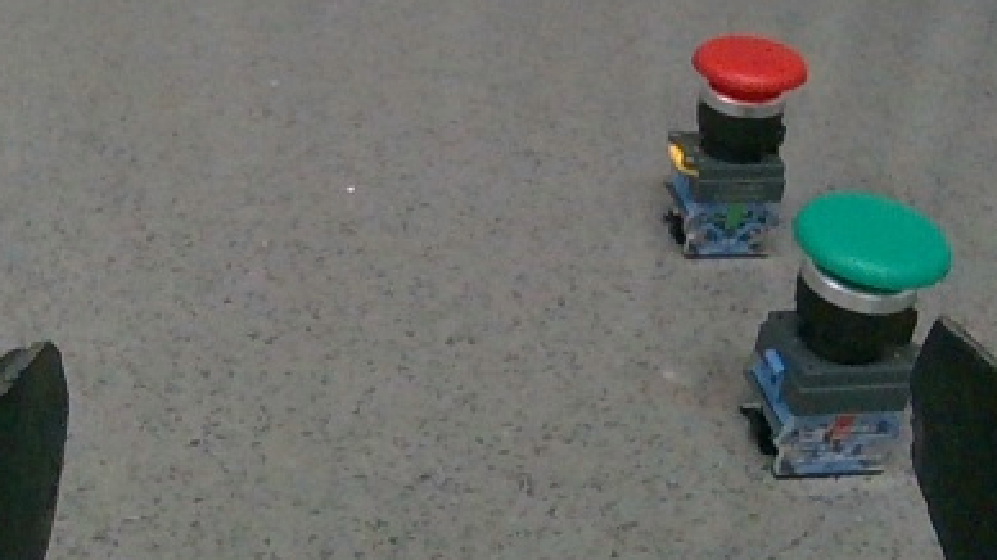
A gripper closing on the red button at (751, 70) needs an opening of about 3.6 centimetres.
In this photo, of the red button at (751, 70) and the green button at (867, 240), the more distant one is the red button.
